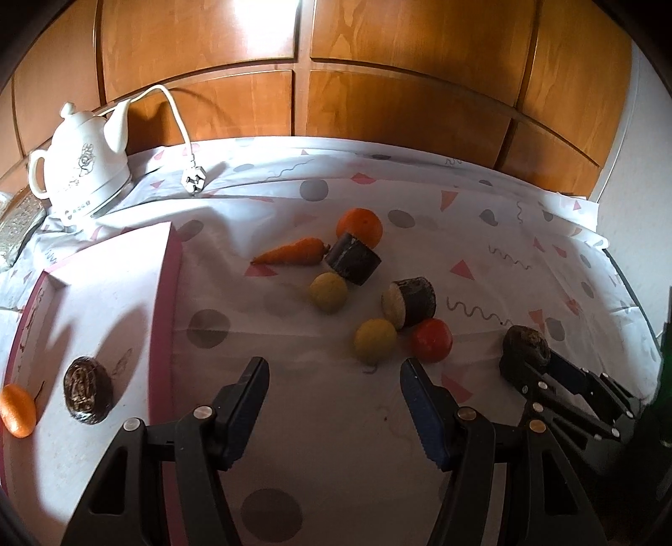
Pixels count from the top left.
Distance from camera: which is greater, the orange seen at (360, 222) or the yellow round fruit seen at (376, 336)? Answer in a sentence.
The orange, it's more distant.
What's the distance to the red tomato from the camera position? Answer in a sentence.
Its depth is about 149 millimeters.
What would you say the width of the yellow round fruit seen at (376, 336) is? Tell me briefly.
Close to 25 millimeters.
